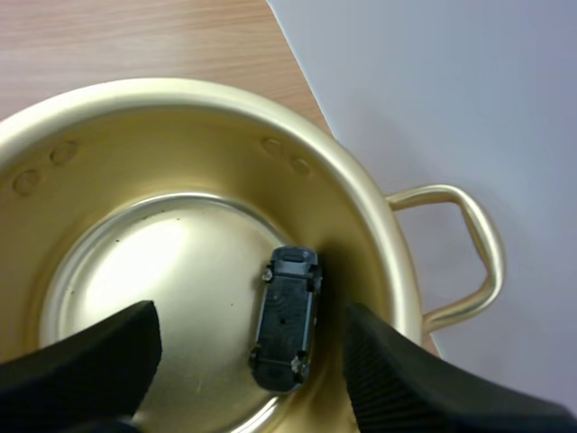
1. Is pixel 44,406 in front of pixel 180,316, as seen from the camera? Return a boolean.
true
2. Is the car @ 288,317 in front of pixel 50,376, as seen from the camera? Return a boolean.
false
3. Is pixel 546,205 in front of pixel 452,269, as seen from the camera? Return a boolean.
true
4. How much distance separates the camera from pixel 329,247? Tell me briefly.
It's 16.7 cm away.
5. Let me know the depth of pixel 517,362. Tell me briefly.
I'd estimate 15.8 cm.
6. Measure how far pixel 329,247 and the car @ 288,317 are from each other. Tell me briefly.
Somewhere around 3.8 cm.
